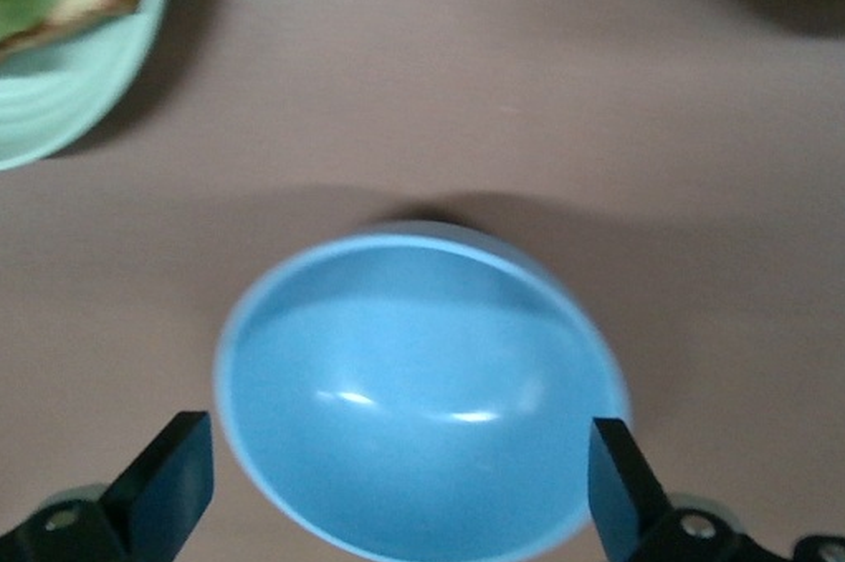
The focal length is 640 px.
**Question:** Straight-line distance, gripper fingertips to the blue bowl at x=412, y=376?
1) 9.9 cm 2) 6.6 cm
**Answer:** 1

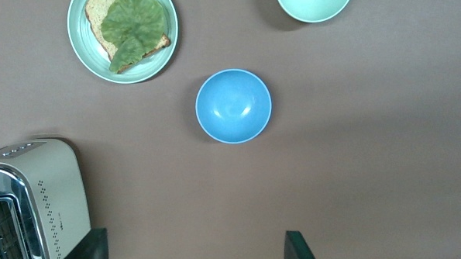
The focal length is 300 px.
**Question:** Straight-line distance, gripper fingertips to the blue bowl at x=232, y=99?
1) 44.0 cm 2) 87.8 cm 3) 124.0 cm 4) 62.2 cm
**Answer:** 1

